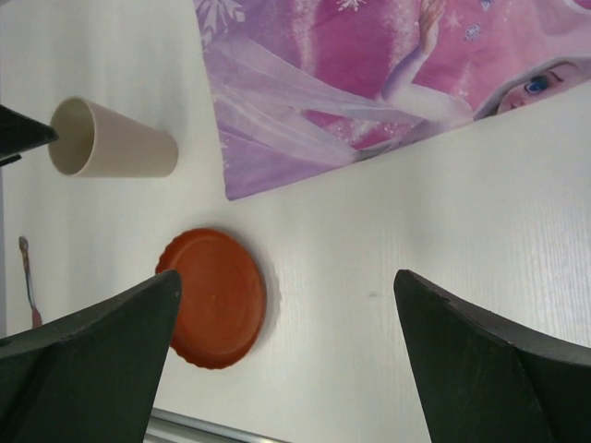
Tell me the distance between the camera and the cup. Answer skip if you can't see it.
0.388 metres
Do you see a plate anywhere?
yes
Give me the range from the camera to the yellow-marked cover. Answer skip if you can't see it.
skip
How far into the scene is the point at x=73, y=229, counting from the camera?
0.589 metres
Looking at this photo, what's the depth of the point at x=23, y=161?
0.660 metres
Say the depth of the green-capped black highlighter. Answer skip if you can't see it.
skip
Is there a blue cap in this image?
no
